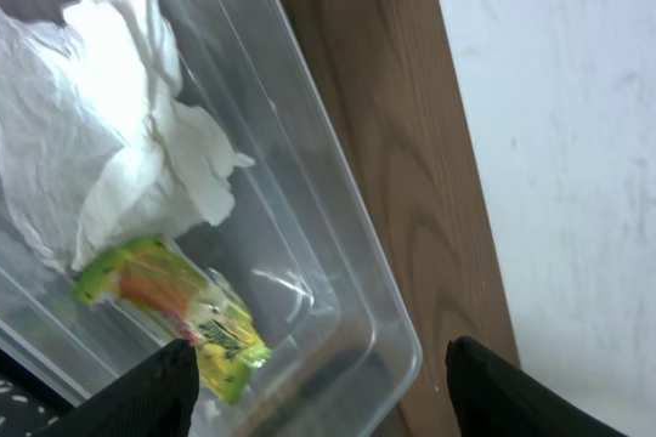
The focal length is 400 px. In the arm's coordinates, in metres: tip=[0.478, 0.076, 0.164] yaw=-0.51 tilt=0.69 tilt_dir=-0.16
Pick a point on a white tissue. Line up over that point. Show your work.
White tissue: at (119, 159)
Spot straight below the gripper: (148, 230)
Gap right in the picture: about -0.011 m
Gap up in the picture: about 0.038 m
Picture right, in the arm's axes = (cos(yaw), sin(yaw)) = (cos(-0.51), sin(-0.51)) = (0.873, -0.488)
Picture up, in the arm's axes = (-sin(yaw), cos(yaw)) = (0.488, 0.873)
Move = gap right * picture right + gap up * picture up = -0.011 * (0.873, -0.488) + 0.038 * (0.488, 0.873) = (0.009, 0.039) m
Goal = tip + move = (0.478, 0.076) + (0.009, 0.039) = (0.487, 0.115) m
Length of the move = sqrt(0.009^2 + 0.039^2) = 0.040 m
Already lined up (within 0.02 m)? 0.040 >= 0.02, so no
